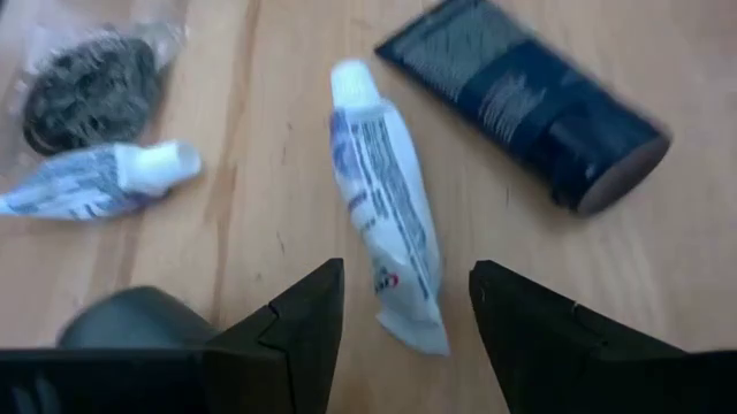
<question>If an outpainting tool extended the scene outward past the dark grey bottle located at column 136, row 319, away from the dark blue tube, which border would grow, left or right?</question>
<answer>left</answer>
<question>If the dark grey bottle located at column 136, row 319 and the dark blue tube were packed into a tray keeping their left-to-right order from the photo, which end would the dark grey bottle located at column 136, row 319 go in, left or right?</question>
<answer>left</answer>
